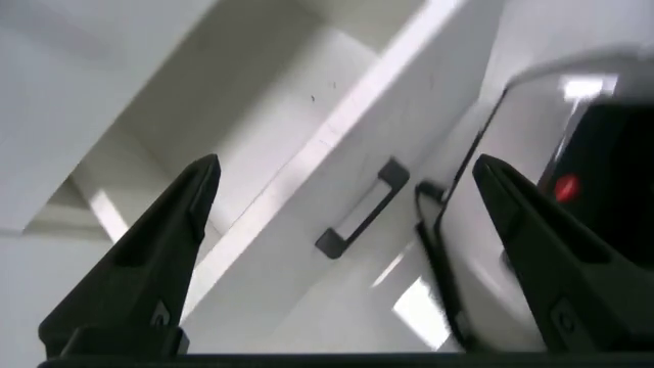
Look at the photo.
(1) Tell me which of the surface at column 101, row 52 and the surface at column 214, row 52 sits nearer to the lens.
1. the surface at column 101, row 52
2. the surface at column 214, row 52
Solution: 1. the surface at column 101, row 52
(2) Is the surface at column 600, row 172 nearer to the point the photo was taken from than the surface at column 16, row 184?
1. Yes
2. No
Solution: 2. No
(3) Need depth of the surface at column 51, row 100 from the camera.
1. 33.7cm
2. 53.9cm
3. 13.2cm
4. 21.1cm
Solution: 4. 21.1cm
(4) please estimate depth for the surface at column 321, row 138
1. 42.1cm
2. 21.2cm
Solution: 2. 21.2cm
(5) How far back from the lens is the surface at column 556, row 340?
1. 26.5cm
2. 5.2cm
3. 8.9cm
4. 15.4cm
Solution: 3. 8.9cm
